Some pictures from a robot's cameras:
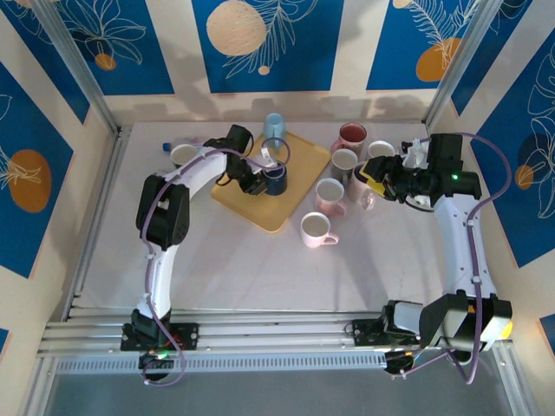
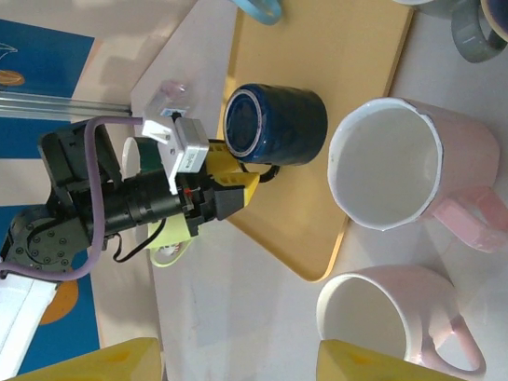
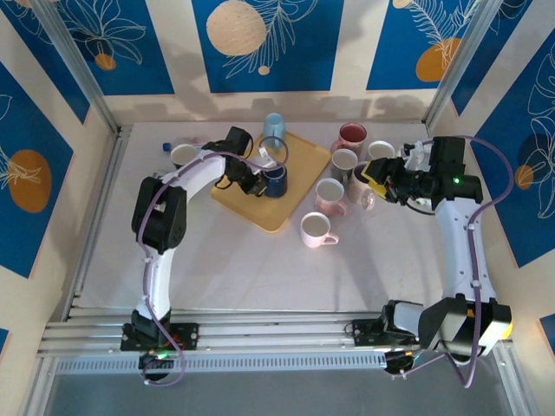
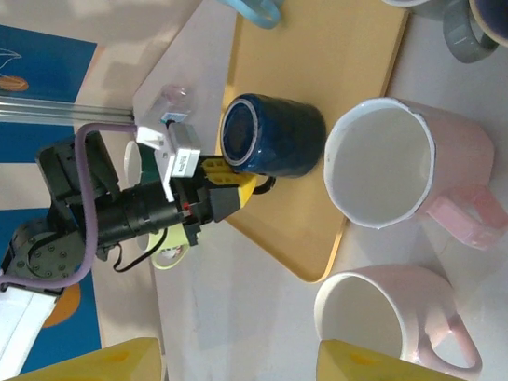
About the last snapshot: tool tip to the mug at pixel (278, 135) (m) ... 0.31
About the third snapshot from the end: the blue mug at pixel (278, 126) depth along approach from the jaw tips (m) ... 0.30
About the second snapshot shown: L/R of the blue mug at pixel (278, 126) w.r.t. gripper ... right
